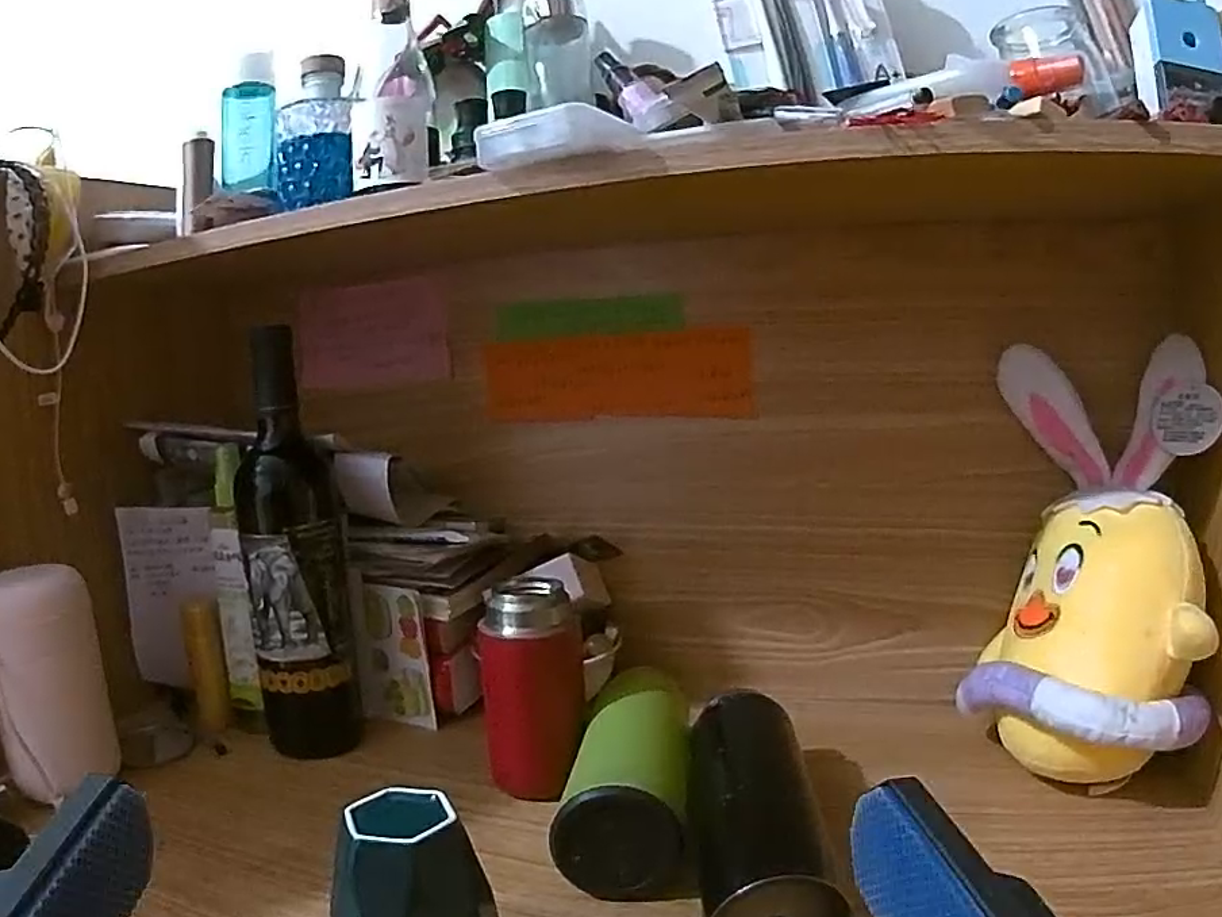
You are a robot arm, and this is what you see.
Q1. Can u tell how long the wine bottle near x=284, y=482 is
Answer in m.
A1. 0.30 m

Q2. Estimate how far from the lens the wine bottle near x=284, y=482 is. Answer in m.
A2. 0.53 m

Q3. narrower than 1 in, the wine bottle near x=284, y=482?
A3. no

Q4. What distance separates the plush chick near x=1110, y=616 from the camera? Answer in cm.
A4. 37 cm

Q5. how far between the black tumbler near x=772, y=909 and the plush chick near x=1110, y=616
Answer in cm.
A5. 26 cm

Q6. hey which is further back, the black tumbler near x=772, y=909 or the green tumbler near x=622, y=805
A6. the green tumbler

